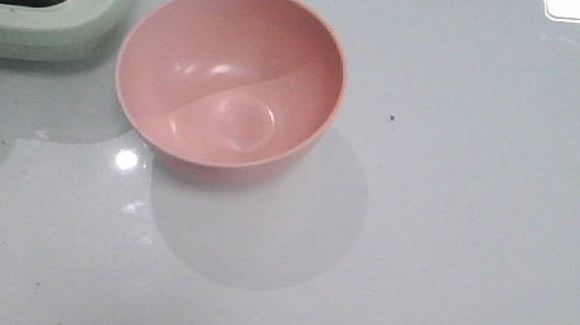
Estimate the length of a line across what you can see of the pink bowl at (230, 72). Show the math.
Real size ≈ 13.2 cm
Edges: (116, 76), (343, 76)
Size in the image = 343 - 116 = 227 px
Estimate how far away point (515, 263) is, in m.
0.366
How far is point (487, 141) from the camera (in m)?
0.405
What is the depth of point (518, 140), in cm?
40.5
